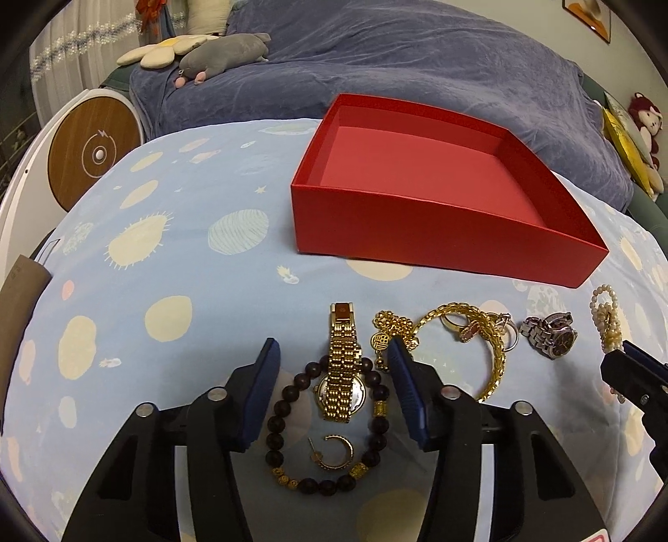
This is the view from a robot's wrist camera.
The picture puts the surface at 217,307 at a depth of 5.4 in.
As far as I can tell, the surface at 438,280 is 6.0 in from the camera.
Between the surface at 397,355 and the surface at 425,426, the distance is 1.5 in.
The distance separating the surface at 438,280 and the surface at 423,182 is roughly 4.6 in.
